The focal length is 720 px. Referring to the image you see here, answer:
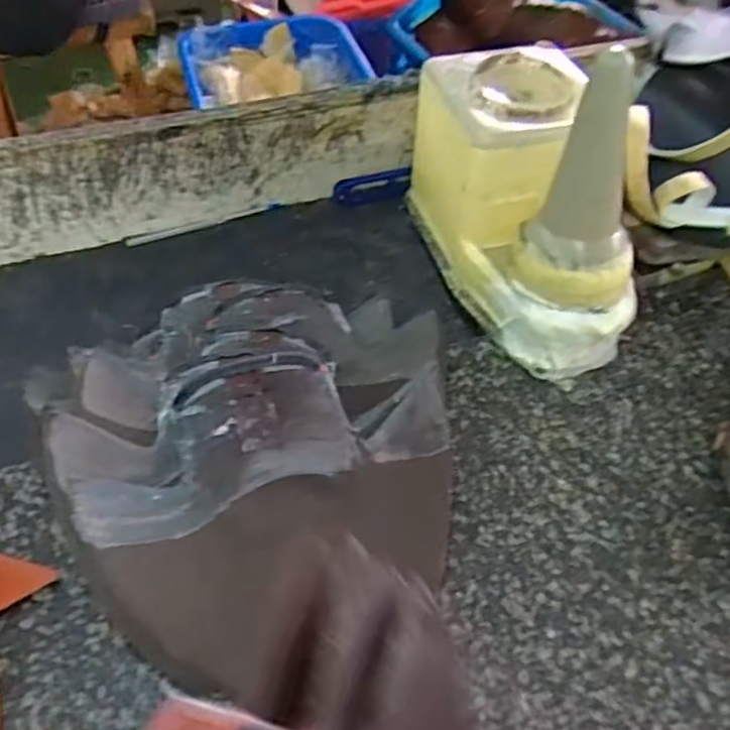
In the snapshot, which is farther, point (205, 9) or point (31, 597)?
point (205, 9)

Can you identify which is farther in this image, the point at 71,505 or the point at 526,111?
the point at 526,111

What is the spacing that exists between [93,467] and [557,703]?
0.26m

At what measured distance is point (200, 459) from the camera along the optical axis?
1.199 ft

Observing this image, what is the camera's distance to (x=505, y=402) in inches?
17.85

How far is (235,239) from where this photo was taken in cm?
55.4

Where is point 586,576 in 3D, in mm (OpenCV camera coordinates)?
(120, 114, 390)

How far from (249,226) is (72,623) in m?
0.32

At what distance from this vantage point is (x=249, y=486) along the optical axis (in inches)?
14.51

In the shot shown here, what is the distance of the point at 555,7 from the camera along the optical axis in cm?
162.0

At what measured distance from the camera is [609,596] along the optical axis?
1.258ft

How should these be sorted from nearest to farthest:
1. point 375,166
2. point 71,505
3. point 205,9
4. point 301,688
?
1. point 301,688
2. point 71,505
3. point 375,166
4. point 205,9

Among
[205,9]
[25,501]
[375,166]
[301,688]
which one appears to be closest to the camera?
[301,688]

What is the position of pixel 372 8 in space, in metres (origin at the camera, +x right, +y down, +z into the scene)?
(0.018, -0.847, 1.709)

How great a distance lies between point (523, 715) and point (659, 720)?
6.7cm

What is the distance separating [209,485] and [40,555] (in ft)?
0.33

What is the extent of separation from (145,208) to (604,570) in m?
0.40

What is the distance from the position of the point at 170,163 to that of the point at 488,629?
0.37 meters

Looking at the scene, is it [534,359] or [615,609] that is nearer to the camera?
[615,609]

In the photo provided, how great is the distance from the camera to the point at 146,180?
51.6cm

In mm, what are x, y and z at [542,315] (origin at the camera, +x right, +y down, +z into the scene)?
(109, -30, 439)

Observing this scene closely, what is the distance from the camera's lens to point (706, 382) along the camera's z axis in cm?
47.4

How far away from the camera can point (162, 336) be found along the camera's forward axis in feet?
1.48
